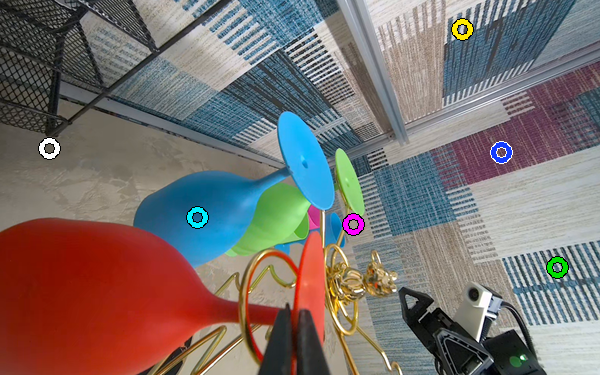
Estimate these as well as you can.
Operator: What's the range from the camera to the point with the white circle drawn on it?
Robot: ~308mm
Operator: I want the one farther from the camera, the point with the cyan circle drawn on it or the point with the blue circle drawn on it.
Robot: The point with the blue circle drawn on it
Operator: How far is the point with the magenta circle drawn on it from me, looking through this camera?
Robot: ~928mm
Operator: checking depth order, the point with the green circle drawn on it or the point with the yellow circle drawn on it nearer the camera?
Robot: The point with the yellow circle drawn on it
